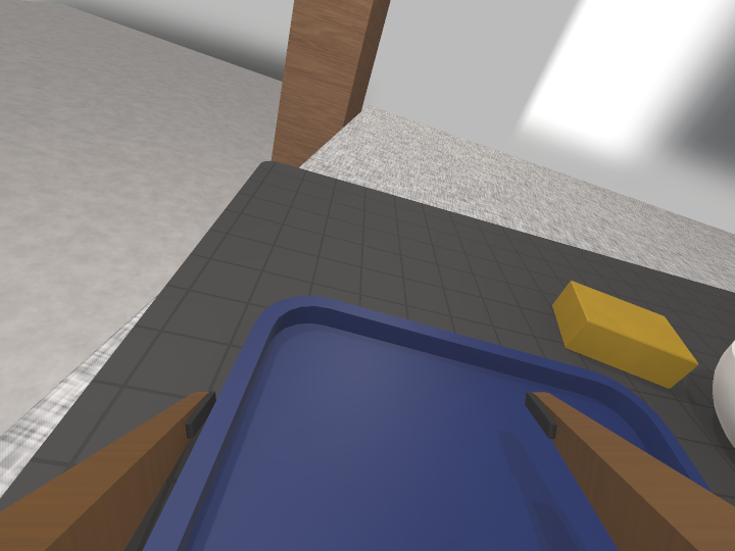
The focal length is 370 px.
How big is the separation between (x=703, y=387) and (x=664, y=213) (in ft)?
1.848

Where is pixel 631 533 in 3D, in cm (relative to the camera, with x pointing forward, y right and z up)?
(8.0, 5.8, -5.6)

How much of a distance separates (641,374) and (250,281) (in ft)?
0.804

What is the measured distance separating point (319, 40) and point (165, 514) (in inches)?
57.96

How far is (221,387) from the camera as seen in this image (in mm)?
146

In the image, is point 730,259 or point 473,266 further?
point 730,259

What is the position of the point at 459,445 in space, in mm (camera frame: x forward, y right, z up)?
(152, 38, -70)

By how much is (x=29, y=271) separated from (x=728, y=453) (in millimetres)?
1547

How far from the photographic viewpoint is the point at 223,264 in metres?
0.205

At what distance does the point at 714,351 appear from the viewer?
29.2cm

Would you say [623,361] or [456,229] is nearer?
[623,361]

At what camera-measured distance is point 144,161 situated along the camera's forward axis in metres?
1.884

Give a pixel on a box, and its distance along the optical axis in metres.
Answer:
(622, 335), 0.221 metres

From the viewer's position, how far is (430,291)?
24.4cm

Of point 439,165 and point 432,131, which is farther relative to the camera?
point 432,131

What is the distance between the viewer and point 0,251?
1161 millimetres

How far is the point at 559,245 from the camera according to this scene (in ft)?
1.260

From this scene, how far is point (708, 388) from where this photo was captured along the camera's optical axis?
0.247 metres
